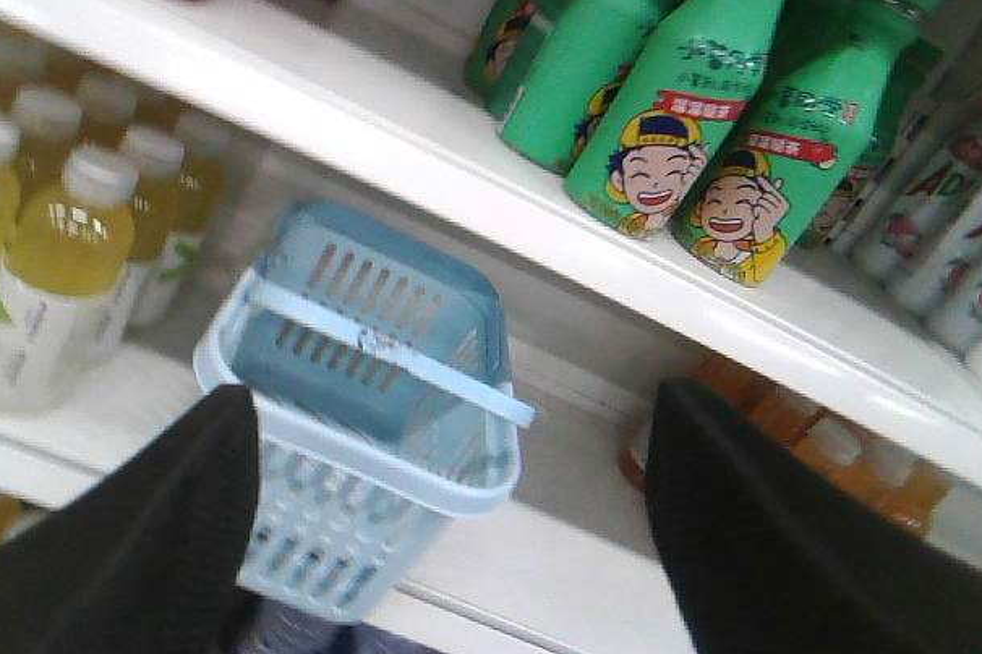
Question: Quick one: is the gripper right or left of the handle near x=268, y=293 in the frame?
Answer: right

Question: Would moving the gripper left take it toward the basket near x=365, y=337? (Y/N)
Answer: Y

